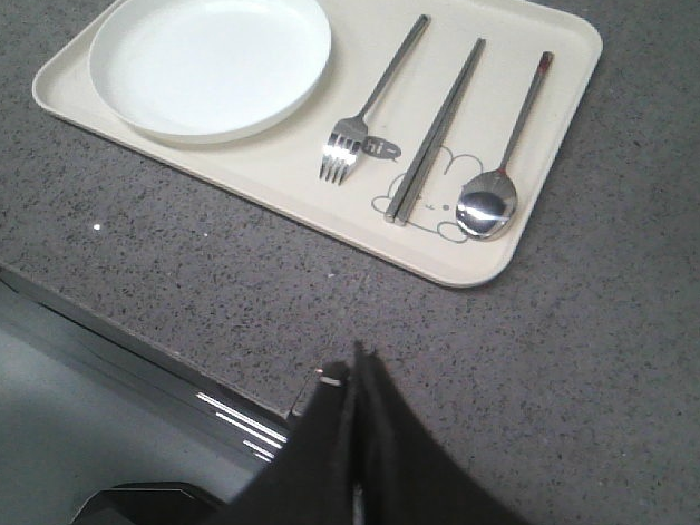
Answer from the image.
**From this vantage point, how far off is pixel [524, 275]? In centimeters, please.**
33.9 cm.

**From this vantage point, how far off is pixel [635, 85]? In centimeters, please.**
41.4 cm.

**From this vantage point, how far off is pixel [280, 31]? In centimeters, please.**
44.4 cm.

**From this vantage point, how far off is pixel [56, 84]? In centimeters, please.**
42.6 cm.

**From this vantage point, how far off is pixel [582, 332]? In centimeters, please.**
32.0 cm.

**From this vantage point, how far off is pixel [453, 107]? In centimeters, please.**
40.3 cm.

